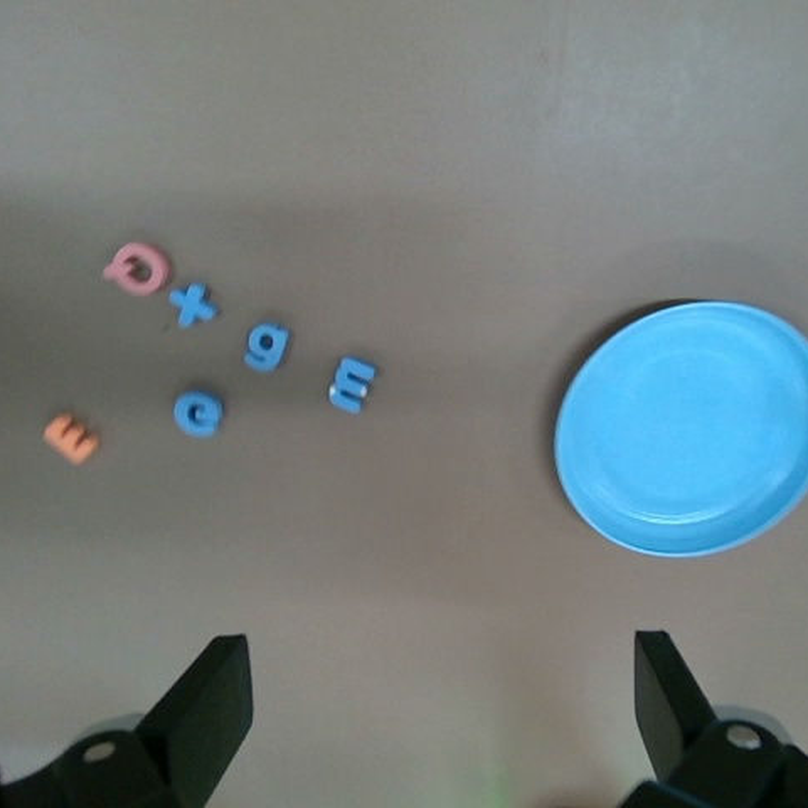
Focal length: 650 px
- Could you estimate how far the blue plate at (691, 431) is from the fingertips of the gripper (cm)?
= 35.9
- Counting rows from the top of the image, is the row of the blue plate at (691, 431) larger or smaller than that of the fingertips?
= smaller
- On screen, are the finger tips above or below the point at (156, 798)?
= above
